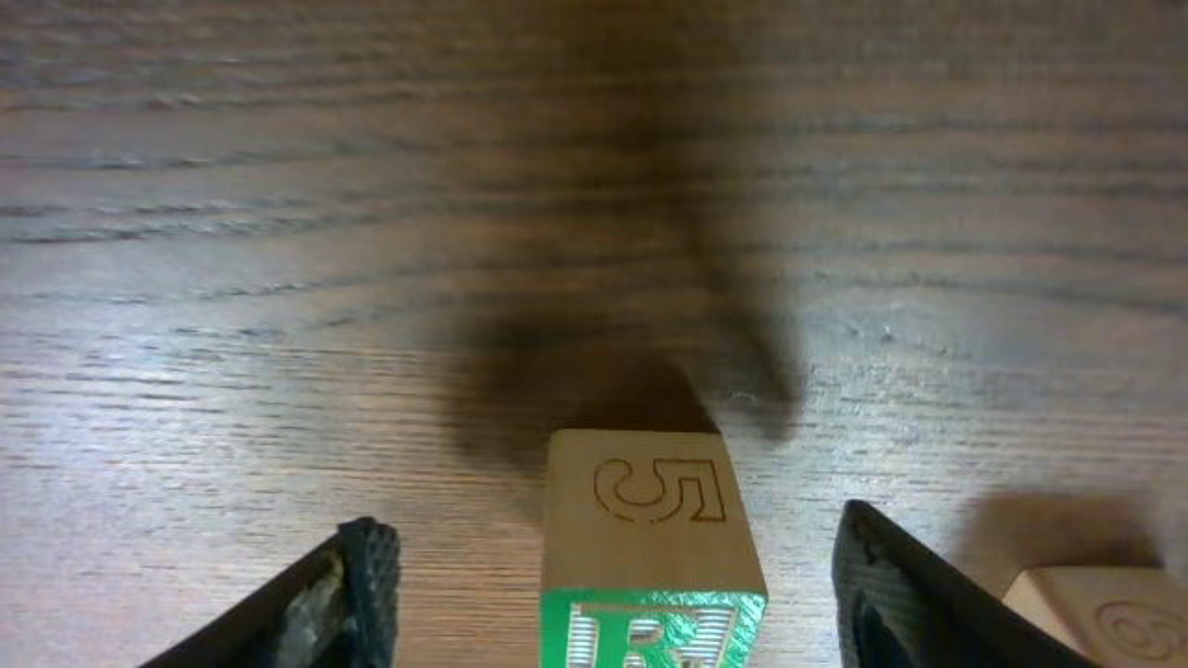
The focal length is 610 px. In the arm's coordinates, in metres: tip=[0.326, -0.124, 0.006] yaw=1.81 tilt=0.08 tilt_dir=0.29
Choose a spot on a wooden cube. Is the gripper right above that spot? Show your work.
Wooden cube: at (654, 592)
Spot straight below the gripper: (588, 548)
Error right in the picture: about 0.009 m
Error up in the picture: about 0.009 m (measured parallel to the ground, though from here the point appears below the landing spot)
Picture right, in the arm's axes = (cos(yaw), sin(yaw)) = (cos(1.81), sin(1.81)) = (-0.237, 0.972)
Picture up, in the arm's axes = (-sin(yaw), cos(yaw)) = (-0.972, -0.237)
Move = error right * picture right + error up * picture up = 0.009 * (-0.237, 0.972) + 0.009 * (-0.972, -0.237) = (-0.011, 0.007) m
Target = tip + move = (0.326, -0.124) + (-0.011, 0.007) = (0.315, -0.117) m
Distance to move = sqrt((-0.011)^2 + 0.007^2) = 0.013 m
Lined up (within 0.02 m)? 0.013 < 0.02, so yes
